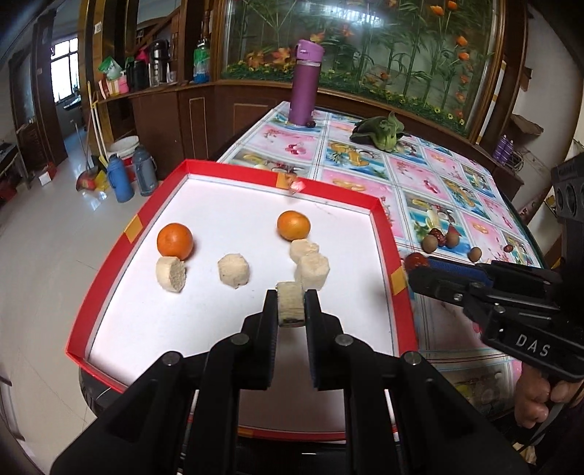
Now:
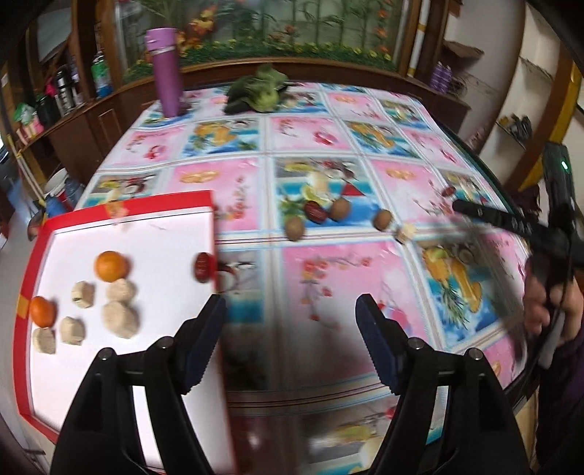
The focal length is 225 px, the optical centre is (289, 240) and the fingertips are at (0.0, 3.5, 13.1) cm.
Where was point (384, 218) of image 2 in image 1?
[477, 254]
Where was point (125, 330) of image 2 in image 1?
[320, 282]
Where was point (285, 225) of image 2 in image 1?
[421, 240]
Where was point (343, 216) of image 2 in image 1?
[454, 245]
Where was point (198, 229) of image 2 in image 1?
[363, 224]
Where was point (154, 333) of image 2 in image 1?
[337, 292]
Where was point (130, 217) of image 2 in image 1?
[299, 194]
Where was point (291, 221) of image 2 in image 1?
[430, 239]
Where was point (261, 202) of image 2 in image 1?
[401, 220]
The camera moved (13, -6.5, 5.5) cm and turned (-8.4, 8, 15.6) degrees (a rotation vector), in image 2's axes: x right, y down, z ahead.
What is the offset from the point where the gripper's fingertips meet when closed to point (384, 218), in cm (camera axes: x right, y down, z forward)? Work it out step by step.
Same point in image 1: (477, 254)
Lens distortion: too large to triangulate
Depth by eye ~ 21.7 cm
Right of the camera ~ 9.9 cm
Down from the camera ~ -2.3 cm
From the fingertips = (right, down, depth) - fingertips = (9.9, -2.3, 21.7) - (0.0, 3.5, 13.1) = (9.9, -5.8, 8.6) cm
Between the fingers? no
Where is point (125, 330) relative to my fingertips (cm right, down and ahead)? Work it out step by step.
Same point in image 1: (320, 282)
Lens distortion: too large to triangulate
Depth by eye ~ 12.7 cm
Right of the camera ~ -12.5 cm
Down from the camera ~ 6.8 cm
From the fingertips = (right, down, depth) - fingertips = (-12.5, 6.8, 12.7) - (0.0, 3.5, 13.1) = (-12.5, 3.3, -0.4) cm
Between the fingers? no
